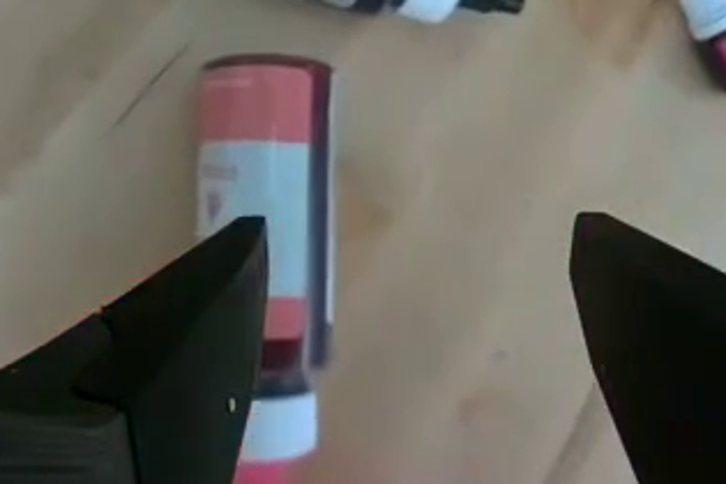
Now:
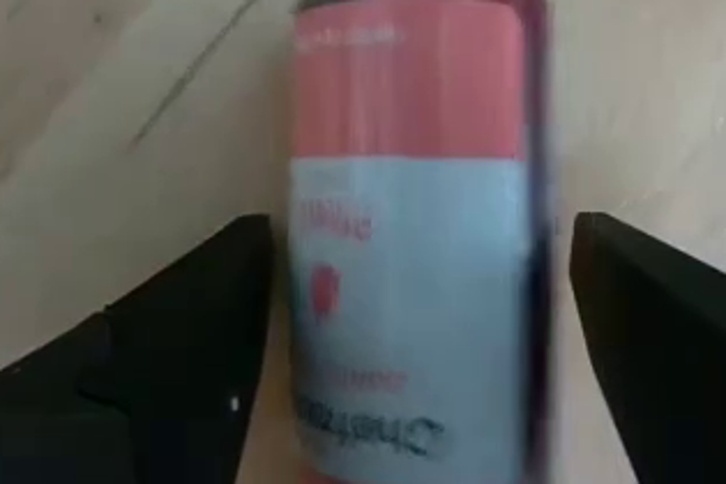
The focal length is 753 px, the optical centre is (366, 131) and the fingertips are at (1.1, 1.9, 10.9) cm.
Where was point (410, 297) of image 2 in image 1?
[249, 209]
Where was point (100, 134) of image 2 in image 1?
[85, 134]
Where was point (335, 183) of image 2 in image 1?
[219, 154]
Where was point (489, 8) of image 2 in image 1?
[296, 72]
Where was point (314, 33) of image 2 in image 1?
[213, 80]
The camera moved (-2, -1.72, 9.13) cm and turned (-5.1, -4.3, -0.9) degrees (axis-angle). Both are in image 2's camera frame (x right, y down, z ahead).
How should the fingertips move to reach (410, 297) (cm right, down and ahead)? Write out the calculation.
In image 1: (249, 209)
Lens distortion: small
With the camera's turn undone = (249, 209) rotated by (5.1, 4.3, 0.9) degrees = (306, 140)
Shift in y = 140 − 297 = -157 px
Pixels from centre = 140 − 131 = 9 px
Depth = (focal length × move down − pixels from centre × move ahead) ÷ shift = (753 × (-1.72) − 9 × 9.13) ÷ (-157) = (-1295.16 − 82.17) ÷ (-157) = -1377.33 ÷ (-157) = 8.8 cm
Right of the camera = (x − centre x) × depth ÷ focal length = (410 − 366) × 8.8 ÷ 753 = 0.5 cm
Down from the camera = (y − centre y) × depth ÷ focal length = (297 − 131) × 8.8 ÷ 753 = 1.9 cm
From the fingertips = (right, down, depth) − fingertips = (0.5, 1.9, 8.8) − (1.1, 1.9, 10.9) = (-0.6, 0.0, -2.1) cm
Is that point where the fingertips would close? yes
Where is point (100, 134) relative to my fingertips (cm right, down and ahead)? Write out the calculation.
In image 1: (85, 134)
Lens distortion: small
With the camera's turn undone = (85, 134) rotated by (5.1, 4.3, 0.9) degrees = (147, 64)
Shift in y = 64 − 134 = -70 px
Pixels from centre = 64 − 131 = -67 px
Depth = (focal length × move down − pixels from centre × move ahead) ÷ shift = (753 × (-1.72) − (-67) × 9.13) ÷ (-70) = (-1295.16 − (-611.71)) ÷ (-70) = -683.45 ÷ (-70) = 9.8 cm
Right of the camera = (x − centre x) × depth ÷ focal length = (100 − 366) × 9.8 ÷ 753 = -3.5 cm
Down from the camera = (y − centre y) × depth ÷ focal length = (134 − 131) × 9.8 ÷ 753 = 0.0 cm
From the fingertips = (right, down, depth) − fingertips = (-3.5, 0.0, 9.8) − (1.1, 1.9, 10.9) = (-4.6, -1.9, -1.1) cm
Is that point where the fingertips would close? no
